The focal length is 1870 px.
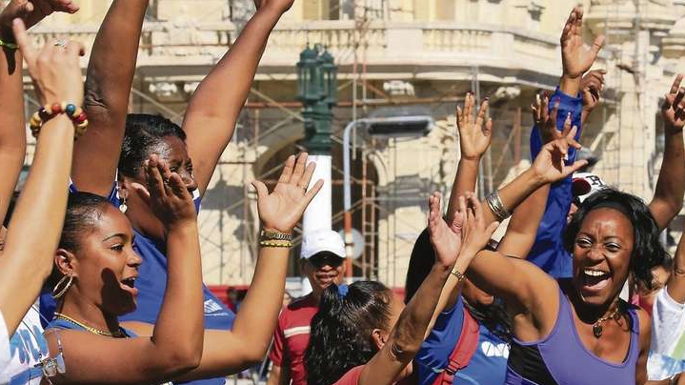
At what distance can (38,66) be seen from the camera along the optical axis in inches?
154

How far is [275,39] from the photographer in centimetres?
2863

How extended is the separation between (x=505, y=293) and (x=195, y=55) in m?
23.3

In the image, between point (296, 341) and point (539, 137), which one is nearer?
point (539, 137)

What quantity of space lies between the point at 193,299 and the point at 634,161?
1112 inches

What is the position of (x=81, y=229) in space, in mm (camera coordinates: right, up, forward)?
(-647, -91, 4645)

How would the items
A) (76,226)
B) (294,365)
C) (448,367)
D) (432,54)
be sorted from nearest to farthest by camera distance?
(76,226) < (448,367) < (294,365) < (432,54)

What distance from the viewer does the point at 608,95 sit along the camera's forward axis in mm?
31769

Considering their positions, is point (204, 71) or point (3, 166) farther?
point (204, 71)

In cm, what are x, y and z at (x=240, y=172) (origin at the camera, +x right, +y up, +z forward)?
(-158, 30, 2904)

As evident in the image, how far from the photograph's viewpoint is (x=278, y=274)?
477cm

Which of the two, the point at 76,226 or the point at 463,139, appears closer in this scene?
the point at 76,226

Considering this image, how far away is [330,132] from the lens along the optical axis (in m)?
21.9

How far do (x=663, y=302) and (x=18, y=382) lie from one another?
3.90 metres

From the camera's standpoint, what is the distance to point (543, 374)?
5.46 meters

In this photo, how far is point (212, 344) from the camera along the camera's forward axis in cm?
470

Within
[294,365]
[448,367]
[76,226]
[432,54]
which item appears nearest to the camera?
[76,226]

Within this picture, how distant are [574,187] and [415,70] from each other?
69.5 ft

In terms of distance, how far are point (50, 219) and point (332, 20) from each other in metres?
26.7

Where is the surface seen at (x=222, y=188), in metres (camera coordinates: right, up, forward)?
(-1.86, 0.07, 29.00)

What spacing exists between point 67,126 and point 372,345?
2320mm

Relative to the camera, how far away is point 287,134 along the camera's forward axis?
29.2 meters

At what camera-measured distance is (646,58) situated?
32.8m
